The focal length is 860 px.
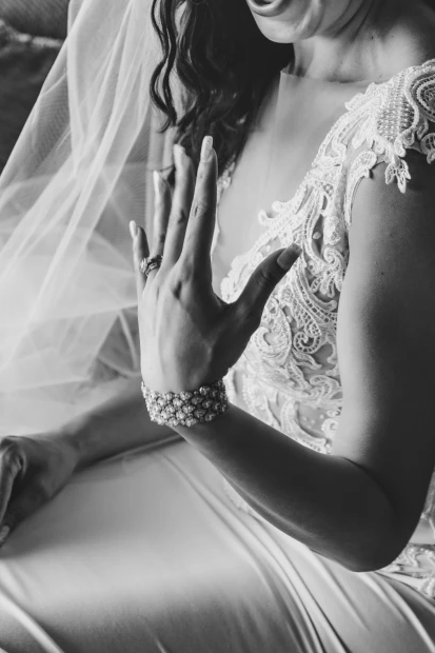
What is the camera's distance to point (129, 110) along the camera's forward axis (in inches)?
42.0

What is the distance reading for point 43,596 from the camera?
856mm

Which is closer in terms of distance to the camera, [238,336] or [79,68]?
[238,336]

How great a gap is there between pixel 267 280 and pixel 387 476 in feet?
0.63

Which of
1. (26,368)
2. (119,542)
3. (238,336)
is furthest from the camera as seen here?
(26,368)

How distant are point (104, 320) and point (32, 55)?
68 cm

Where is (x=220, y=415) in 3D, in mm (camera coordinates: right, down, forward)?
(2, 70, 678)

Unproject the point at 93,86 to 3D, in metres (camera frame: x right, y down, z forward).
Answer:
(-0.15, -0.30, 1.06)

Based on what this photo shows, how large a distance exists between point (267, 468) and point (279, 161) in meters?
0.43

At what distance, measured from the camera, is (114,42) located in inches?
41.0

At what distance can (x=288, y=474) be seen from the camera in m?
0.70

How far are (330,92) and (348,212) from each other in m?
0.23

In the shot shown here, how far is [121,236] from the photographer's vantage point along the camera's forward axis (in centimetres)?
123

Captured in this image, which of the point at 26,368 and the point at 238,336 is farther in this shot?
the point at 26,368

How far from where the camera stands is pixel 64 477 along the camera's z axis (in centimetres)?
103

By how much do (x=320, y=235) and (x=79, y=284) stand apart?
470mm

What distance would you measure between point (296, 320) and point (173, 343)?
227 mm

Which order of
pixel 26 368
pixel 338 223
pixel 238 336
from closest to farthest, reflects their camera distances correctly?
pixel 238 336 → pixel 338 223 → pixel 26 368

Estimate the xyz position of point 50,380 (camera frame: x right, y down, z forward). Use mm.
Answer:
(-226, 73, 1162)

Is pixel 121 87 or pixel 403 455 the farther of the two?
pixel 121 87

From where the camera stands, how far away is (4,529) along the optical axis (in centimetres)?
92

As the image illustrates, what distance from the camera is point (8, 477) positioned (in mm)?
962

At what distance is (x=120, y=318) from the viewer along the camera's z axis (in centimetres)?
124
